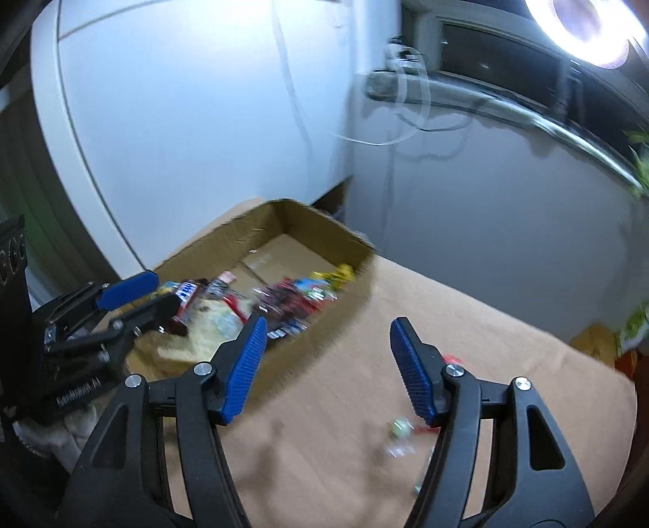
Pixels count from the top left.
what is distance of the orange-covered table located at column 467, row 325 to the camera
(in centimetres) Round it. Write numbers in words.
twenty-four centimetres
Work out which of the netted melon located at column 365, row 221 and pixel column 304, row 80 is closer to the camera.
not in this picture
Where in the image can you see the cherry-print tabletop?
can't see any cherry-print tabletop
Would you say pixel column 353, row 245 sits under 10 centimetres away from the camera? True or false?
false
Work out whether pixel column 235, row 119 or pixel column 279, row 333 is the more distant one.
pixel column 235, row 119
